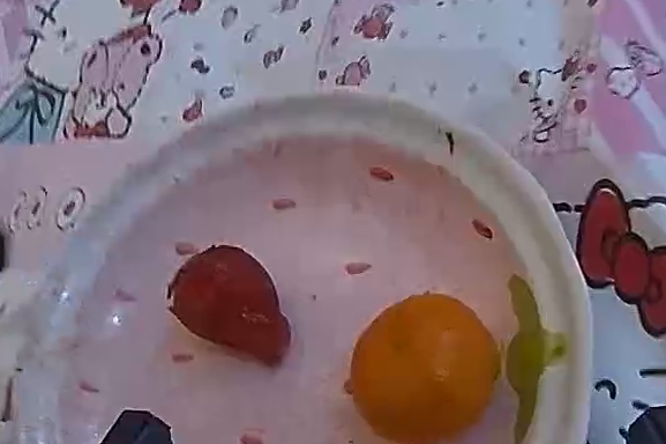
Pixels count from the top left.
- the orange near (424, 362) est. width (centimetres): 4.3
- 3D dist the strawberry near (225, 300) to the orange near (424, 362) (centimetres): 7.3
- depth to the orange near (424, 362) (centimetres): 19.2
